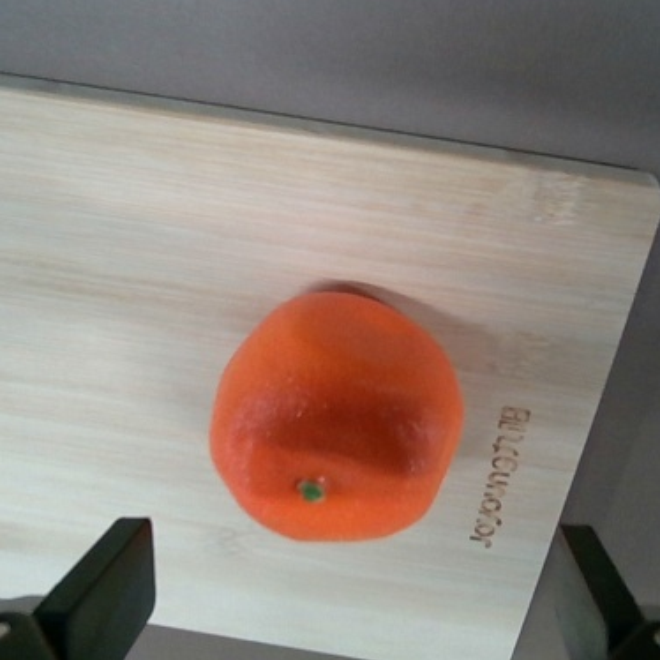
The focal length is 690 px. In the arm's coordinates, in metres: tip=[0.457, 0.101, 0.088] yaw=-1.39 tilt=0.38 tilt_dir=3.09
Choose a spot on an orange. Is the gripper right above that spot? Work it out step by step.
Orange: pixel (336, 426)
Where the gripper would land: (369, 489)
Offset right in the picture ≈ -0.009 m
Offset up in the picture ≈ 0.020 m
Picture right, in the arm's axes = (cos(yaw), sin(yaw)) = (cos(-1.39), sin(-1.39)) = (0.180, -0.984)
Picture up, in the arm's axes = (-sin(yaw), cos(yaw)) = (0.984, 0.180)
Move = offset right × picture right + offset up × picture up = -0.009 × (0.180, -0.984) + 0.020 × (0.984, 0.180) = (0.018, 0.012) m
Target = tip + move = (0.457, 0.101) + (0.018, 0.012) = (0.475, 0.113) m
Distance to move = √(0.018² + 0.012²) = 0.022 m
Lined up (within 0.02 m)? 0.022 ≥ 0.02, so no
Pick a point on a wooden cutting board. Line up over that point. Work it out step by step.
Wooden cutting board: pixel (69, 251)
Where the gripper would land: (369, 489)
Offset right in the picture ≈ -0.103 m
Offset up in the picture ≈ 0.047 m
Picture right, in the arm's axes = (cos(yaw), sin(yaw)) = (cos(-1.39), sin(-1.39)) = (0.180, -0.984)
Picture up, in the arm's axes = (-sin(yaw), cos(yaw)) = (0.984, 0.180)
Move = offset right × picture right + offset up × picture up = -0.103 × (0.180, -0.984) + 0.047 × (0.984, 0.180) = (0.028, 0.110) m
Target = tip + move = (0.457, 0.101) + (0.028, 0.110) = (0.485, 0.211) m
Distance to move = √(0.028² + 0.110²) = 0.114 m
Lined up before moving (within 0.02 m)? 0.114 ≥ 0.02, so no
